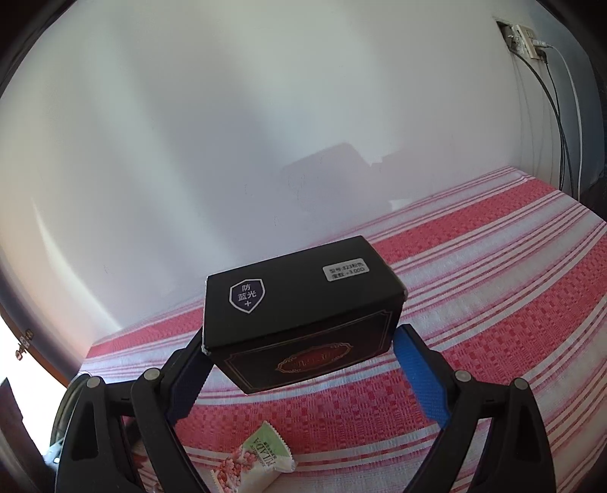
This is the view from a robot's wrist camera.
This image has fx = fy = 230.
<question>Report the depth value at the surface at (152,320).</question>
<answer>Roughly 18.7 inches.</answer>
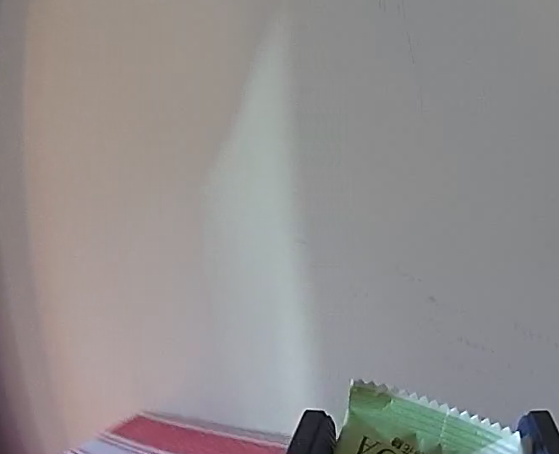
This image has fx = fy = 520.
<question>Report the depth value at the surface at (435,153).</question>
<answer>Roughly 17.2 inches.</answer>
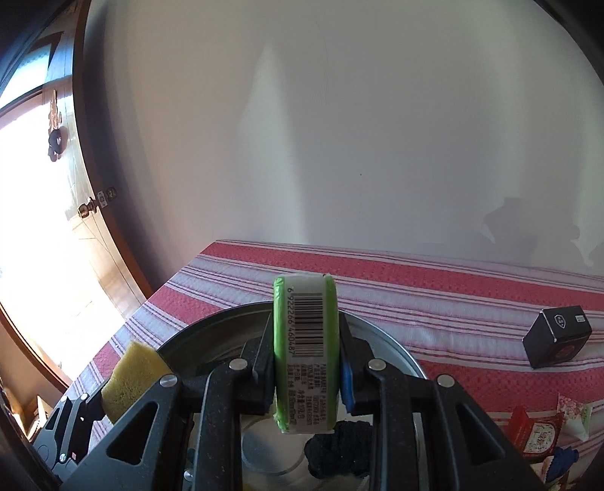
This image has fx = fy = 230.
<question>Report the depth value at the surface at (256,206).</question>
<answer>Roughly 18.5 inches.</answer>
